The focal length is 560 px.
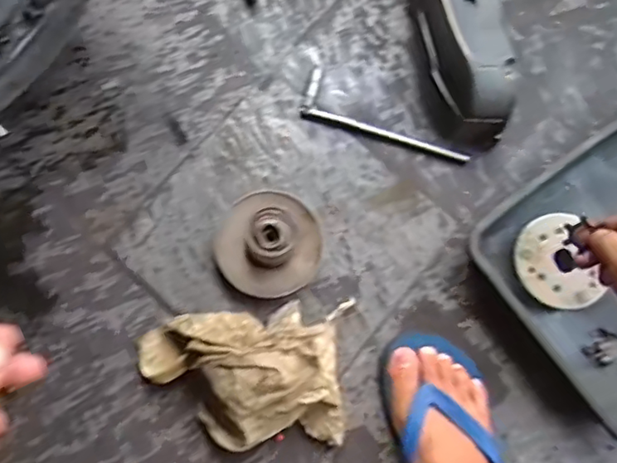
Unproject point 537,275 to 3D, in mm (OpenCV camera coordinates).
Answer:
(249, 47, 636)

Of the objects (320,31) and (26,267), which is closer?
(26,267)

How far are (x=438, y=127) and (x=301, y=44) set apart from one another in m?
0.20

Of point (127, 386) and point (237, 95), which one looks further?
point (237, 95)

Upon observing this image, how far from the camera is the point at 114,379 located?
0.61 meters

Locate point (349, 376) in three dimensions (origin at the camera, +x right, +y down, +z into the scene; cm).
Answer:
(4.4, 15.7, 63.5)

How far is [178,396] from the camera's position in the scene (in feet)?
2.03

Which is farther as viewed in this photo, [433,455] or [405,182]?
[405,182]

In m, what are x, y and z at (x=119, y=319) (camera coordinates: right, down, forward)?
(-0.210, 0.097, 0.623)

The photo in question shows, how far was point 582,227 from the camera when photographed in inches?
19.97

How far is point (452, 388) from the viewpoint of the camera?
1.992 ft

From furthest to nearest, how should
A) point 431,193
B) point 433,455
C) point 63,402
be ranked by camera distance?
1. point 431,193
2. point 63,402
3. point 433,455

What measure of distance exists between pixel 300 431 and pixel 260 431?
0.06 meters

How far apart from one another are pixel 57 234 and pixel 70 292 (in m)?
0.07

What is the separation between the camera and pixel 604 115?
699 millimetres

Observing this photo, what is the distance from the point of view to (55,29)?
23.32 inches

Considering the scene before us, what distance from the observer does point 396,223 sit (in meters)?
0.67

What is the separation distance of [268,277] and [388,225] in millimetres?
156

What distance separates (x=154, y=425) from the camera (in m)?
0.61

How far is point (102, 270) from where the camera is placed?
2.067 feet

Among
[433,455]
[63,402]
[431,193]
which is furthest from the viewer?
[431,193]

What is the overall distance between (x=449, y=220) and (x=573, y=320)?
0.17 metres
